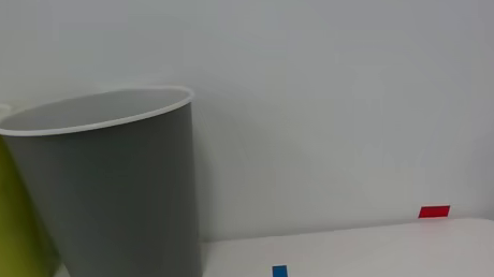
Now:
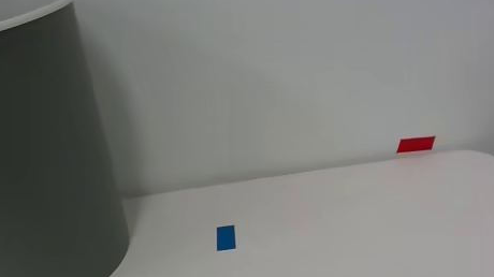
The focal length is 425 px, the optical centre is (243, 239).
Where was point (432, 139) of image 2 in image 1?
[447, 207]
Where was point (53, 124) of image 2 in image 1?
[172, 175]
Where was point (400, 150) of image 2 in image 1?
[420, 216]
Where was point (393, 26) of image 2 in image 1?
[412, 121]
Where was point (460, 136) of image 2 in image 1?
[470, 206]
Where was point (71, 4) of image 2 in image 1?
[190, 102]
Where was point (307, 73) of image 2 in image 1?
[346, 153]
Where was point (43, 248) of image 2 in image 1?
[150, 265]
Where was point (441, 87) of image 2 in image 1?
[452, 167]
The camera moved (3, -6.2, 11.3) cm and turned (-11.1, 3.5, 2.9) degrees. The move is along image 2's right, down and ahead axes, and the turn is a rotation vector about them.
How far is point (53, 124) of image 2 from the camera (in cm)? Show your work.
Same point in image 1: (172, 175)
Lens distortion: small
Corrected for the turn = (172, 175) rotated by (11.1, -3.5, -2.9) degrees = (135, 90)
Parallax in x = 135 - 53 = 82 px
Pixels from centre = 135 - 243 = -108 px
Depth = (focal length × move right - pixels from centre × move ahead) / parallax = (425 × 3 - (-108) × 11.3) / 82 = (1275 - (-1220.4)) / 82 = 2495.4 / 82 = 30.4 cm
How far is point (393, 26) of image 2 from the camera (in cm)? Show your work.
Same point in image 1: (412, 121)
Lens distortion: small
Corrected for the turn = (412, 121) rotated by (11.1, -3.5, -2.9) degrees = (386, 21)
Parallax in x = 386 - 393 = -7 px, too small to triangulate
Estimated depth ≈ 41.9 cm
